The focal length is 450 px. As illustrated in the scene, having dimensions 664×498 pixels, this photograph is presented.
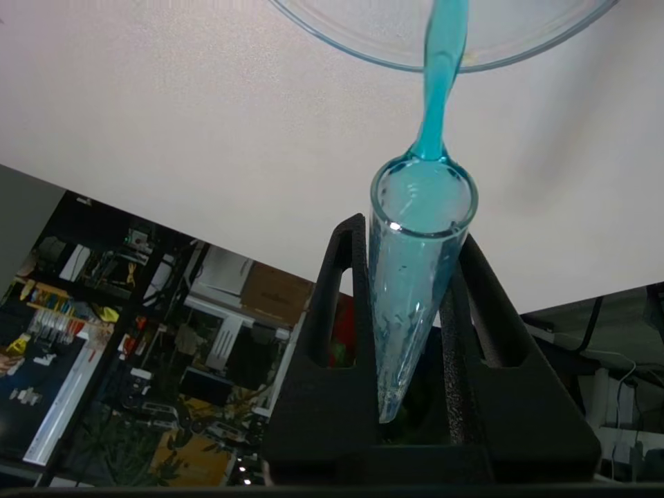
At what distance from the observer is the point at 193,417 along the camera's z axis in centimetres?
275.2

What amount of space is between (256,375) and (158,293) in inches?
44.86

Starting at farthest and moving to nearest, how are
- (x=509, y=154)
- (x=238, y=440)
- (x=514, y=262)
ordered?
1. (x=238, y=440)
2. (x=514, y=262)
3. (x=509, y=154)

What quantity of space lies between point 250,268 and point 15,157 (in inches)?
88.18

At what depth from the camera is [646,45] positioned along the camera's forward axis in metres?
0.124

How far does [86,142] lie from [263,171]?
0.149 m

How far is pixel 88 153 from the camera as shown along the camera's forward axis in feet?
1.164

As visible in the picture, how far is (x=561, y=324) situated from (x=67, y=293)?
221.1cm

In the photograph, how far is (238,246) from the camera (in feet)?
1.486

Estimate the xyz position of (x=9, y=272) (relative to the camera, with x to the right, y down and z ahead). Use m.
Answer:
(-0.548, 0.039, 0.795)

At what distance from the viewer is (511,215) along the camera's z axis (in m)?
0.232

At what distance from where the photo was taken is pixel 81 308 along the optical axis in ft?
6.862

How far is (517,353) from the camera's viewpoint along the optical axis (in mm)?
83

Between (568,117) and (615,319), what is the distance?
221.7 centimetres

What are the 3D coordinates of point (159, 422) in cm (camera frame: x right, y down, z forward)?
(-99.4, 100.2, 265.1)

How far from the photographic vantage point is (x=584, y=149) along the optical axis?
0.170 metres

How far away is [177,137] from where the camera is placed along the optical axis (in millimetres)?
281

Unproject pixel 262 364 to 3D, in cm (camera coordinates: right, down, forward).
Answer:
(-45.1, 76.1, 297.5)

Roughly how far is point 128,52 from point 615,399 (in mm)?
3288

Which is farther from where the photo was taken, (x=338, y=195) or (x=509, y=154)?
(x=338, y=195)

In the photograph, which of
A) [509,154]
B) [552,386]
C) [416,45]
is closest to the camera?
[552,386]

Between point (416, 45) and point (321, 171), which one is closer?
point (416, 45)

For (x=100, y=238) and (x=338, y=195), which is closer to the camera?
(x=338, y=195)
